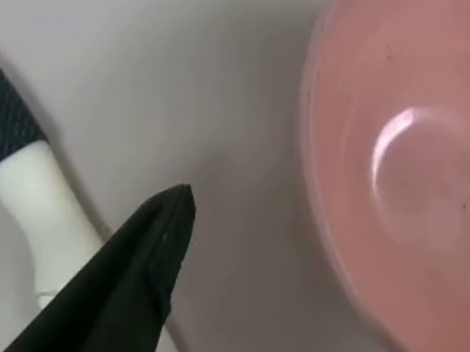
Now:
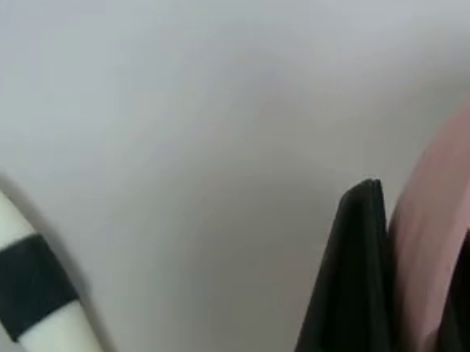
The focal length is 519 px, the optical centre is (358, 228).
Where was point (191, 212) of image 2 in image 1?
[169, 57]
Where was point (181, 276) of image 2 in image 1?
[160, 126]
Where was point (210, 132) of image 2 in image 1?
out of view
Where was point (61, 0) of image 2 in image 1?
out of view
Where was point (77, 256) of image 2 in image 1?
[45, 99]
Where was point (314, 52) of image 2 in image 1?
out of view
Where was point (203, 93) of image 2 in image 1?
out of view
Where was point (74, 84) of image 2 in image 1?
out of view
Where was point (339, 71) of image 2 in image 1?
out of view
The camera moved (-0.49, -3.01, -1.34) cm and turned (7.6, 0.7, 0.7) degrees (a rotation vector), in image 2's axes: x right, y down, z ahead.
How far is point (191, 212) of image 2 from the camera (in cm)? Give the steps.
In image 1: (169, 57)
Lens distortion: small
With the camera's turn undone = (169, 57) rotated by (-7.6, -0.7, -0.7) degrees = (167, 132)
Shift in y = 132 - 212 = -80 px
Pixels from centre = 132 - 228 = -96 px
Depth = (focal length · move down - pixels from centre · move ahead) / shift = (519 · (-3.01) - (-96) · (-1.34)) / (-80) = (-1562.19 - 128.64) / (-80) = -1690.83 / (-80) = 21.1 cm
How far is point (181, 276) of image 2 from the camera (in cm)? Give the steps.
In image 1: (160, 126)
Lens distortion: small
With the camera's turn undone = (160, 126) rotated by (-7.6, -0.7, -0.7) degrees = (155, 198)
Shift in y = 198 - 276 = -78 px
Pixels from centre = 198 - 228 = -30 px
Depth = (focal length · move down - pixels from centre · move ahead) / shift = (519 · (-3.01) - (-30) · (-1.34)) / (-78) = (-1562.19 - 40.2) / (-78) = -1602.39 / (-78) = 20.5 cm
